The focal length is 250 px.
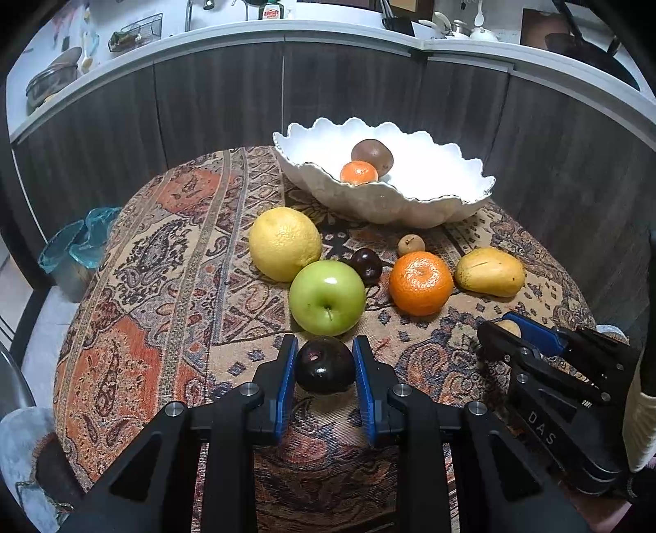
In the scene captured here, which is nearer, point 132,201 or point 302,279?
point 302,279

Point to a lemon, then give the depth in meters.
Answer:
(284, 242), 0.165 meters

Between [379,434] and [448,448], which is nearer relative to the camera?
[379,434]

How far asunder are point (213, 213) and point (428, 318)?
24.2 cm

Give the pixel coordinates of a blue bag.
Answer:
(78, 250)

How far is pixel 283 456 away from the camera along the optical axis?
10.8 centimetres

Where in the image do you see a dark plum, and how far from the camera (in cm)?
[325,364], 10.1 cm

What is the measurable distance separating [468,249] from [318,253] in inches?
6.96

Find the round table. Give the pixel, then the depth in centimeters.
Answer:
[135,295], 17.0 centimeters

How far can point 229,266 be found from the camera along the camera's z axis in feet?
0.663

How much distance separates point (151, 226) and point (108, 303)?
0.111m

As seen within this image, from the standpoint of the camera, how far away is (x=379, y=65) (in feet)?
1.840

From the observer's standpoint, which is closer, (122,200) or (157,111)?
(157,111)

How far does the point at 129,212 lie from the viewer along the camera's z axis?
0.257 metres

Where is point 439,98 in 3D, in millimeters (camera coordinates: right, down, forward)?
(333, -524, 540)

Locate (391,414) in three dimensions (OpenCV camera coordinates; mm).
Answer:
(20, 42, 68)

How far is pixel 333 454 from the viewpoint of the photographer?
110 millimetres

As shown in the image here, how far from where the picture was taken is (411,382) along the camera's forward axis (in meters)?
0.143

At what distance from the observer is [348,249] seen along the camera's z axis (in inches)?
9.13

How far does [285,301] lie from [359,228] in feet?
0.402

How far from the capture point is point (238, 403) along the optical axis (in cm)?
6.8

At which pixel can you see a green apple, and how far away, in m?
[326,297], 0.142 m
